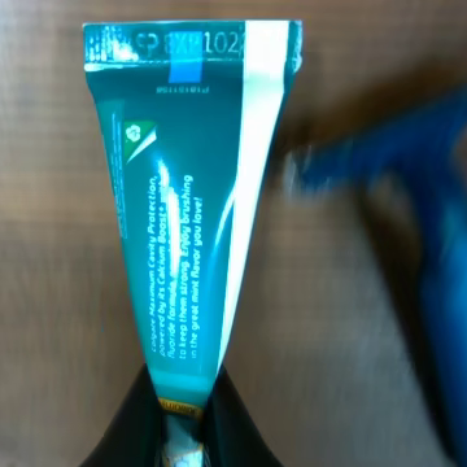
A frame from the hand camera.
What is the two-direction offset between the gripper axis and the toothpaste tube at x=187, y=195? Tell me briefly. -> 1 millimetre right and 49 millimetres up in the gripper's frame.
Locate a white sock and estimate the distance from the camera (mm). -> This image doesn't seem to have a white sock in it.
